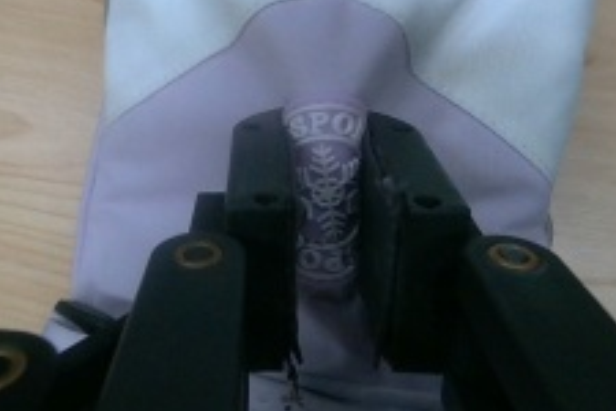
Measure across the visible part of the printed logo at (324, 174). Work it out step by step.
Actual size: about 2.9 cm
Edges: (324, 105), (324, 291)
Size in the image = 291 - 105 = 186 px
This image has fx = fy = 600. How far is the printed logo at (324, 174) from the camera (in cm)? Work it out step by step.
Distance = focal length * actual size / size in the image = 600 * 2.9 / 186 = 9.4 cm
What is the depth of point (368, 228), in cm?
8.6
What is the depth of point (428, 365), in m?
0.074
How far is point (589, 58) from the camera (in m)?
0.183
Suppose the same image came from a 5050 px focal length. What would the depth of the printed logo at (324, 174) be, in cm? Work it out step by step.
Distance = focal length * actual size / size in the image = 5050 * 2.9 / 186 = 78.7 cm
